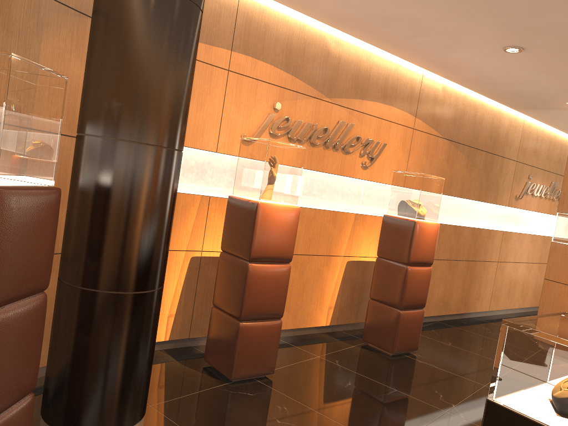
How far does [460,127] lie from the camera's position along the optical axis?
6.85 meters

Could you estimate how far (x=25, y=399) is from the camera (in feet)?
7.43

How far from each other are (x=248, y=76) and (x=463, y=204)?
13.5 feet

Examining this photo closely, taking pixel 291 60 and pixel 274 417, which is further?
pixel 291 60

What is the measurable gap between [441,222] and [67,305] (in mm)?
5406

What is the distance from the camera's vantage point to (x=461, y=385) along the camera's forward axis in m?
4.79

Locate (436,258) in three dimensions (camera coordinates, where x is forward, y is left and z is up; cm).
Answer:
(695, -215, -65)

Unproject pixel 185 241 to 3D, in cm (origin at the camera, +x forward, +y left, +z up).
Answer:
(442, 88, -26)

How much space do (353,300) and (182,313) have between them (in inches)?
91.0

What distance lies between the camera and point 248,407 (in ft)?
11.9

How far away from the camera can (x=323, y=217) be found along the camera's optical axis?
17.9 feet

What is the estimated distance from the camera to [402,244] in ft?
17.4

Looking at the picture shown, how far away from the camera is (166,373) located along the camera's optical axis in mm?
4006

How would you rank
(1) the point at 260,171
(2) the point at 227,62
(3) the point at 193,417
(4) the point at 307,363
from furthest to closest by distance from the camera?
1. (4) the point at 307,363
2. (2) the point at 227,62
3. (1) the point at 260,171
4. (3) the point at 193,417

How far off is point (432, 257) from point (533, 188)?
4026 millimetres

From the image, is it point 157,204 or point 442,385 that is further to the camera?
point 442,385

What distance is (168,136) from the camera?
9.15ft

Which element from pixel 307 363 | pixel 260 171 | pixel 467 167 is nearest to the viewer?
pixel 260 171

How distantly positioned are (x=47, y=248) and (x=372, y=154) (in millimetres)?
4197

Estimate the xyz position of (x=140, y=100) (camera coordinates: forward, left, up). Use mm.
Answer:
(2661, 776, 611)

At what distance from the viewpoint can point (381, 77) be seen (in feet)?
18.7

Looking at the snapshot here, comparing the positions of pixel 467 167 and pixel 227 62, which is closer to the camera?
pixel 227 62

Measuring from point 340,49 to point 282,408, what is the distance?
3.62 meters
